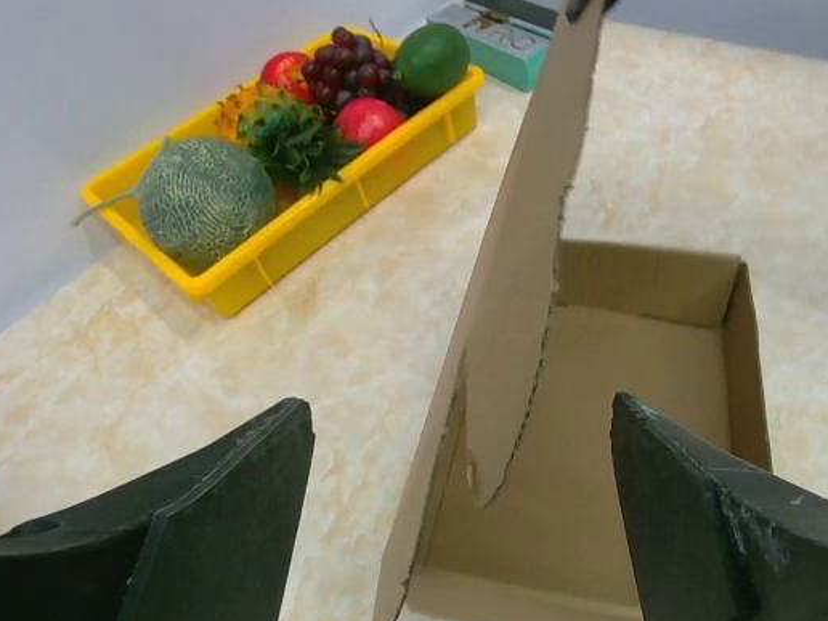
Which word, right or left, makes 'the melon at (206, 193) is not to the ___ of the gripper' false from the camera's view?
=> left
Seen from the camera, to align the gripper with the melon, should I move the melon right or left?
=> right
